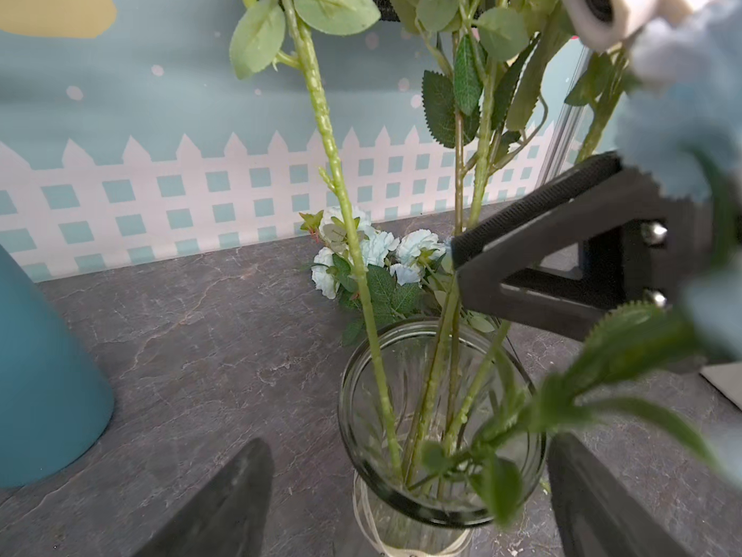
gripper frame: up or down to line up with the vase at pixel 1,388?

down

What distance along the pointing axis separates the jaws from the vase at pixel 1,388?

~4.8 inches

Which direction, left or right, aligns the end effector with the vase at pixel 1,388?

left

